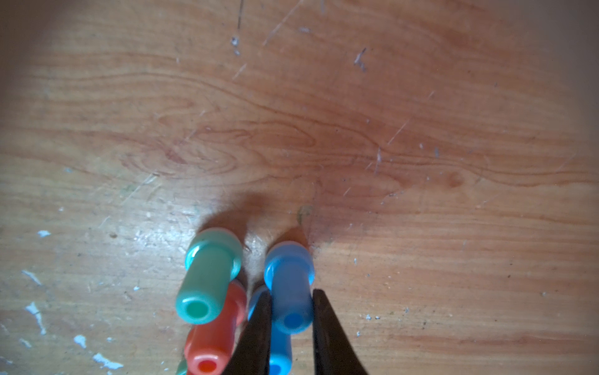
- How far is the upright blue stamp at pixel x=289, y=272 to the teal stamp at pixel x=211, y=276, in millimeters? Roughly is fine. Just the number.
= 33
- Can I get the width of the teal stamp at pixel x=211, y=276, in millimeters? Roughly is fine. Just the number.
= 19
